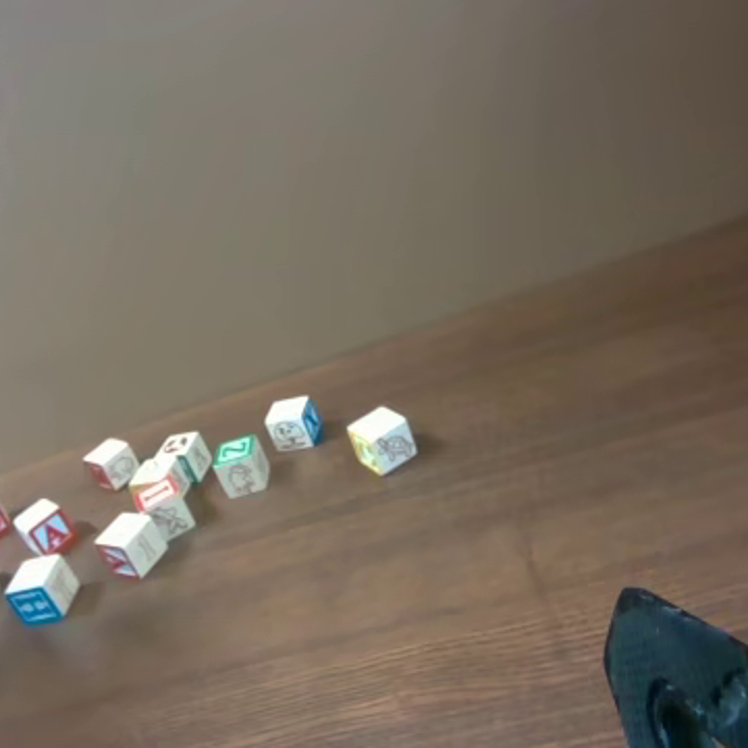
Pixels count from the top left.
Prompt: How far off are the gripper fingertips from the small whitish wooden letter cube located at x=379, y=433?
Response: 35.5 cm, roughly.

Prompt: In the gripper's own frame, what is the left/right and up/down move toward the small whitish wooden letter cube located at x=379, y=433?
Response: Go 6.1 cm to the right and 15.0 cm down.

